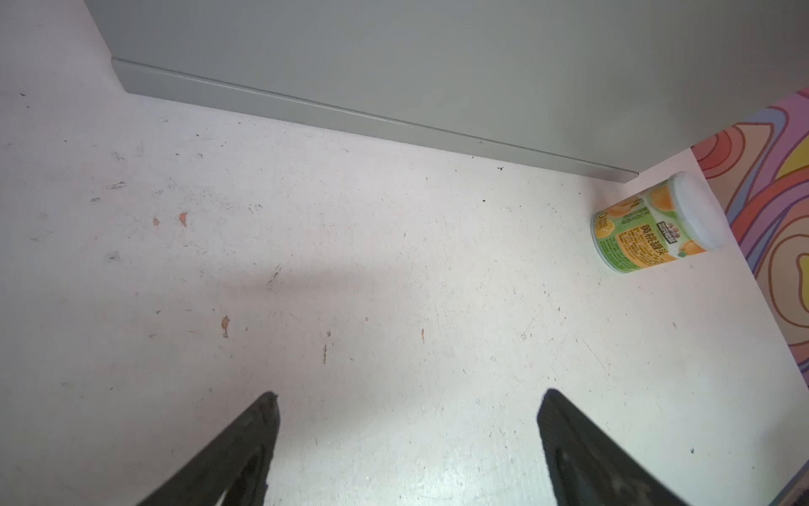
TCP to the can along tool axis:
184 mm
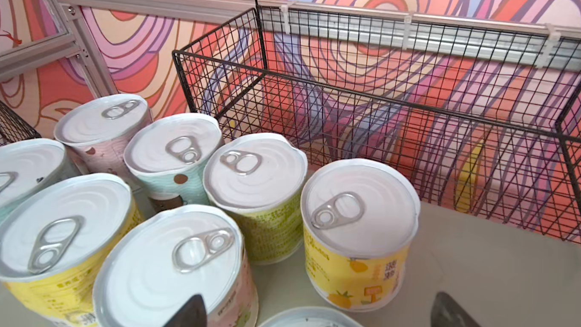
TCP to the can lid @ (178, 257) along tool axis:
54 mm
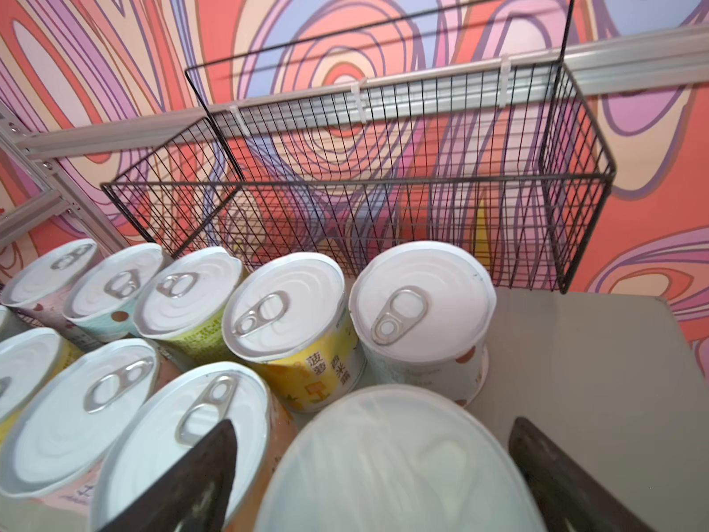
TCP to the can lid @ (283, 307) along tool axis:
83 mm
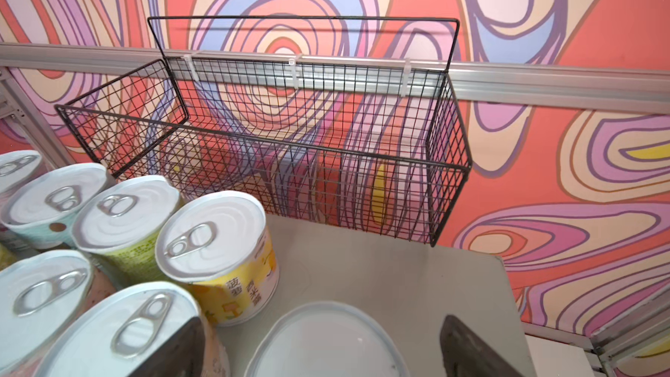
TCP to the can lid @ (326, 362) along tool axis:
8 mm
